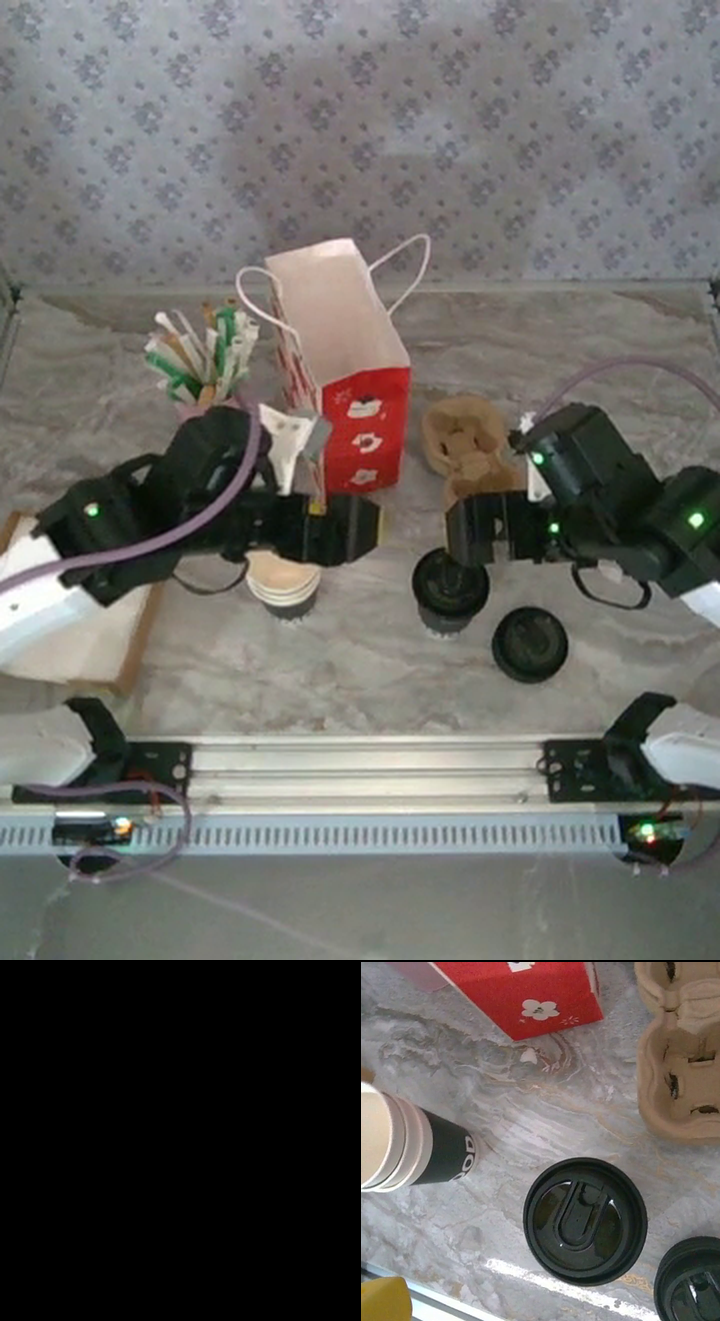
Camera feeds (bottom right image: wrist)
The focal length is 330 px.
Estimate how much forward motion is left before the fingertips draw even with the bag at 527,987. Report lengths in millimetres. Around 251 mm to go.
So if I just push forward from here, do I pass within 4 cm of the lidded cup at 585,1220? No
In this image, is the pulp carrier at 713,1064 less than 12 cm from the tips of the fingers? No
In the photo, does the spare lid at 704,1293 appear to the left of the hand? No
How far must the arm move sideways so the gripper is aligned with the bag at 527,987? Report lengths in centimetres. 3.6 cm to the left or so.
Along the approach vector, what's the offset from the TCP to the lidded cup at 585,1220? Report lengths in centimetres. 11.0 cm more.
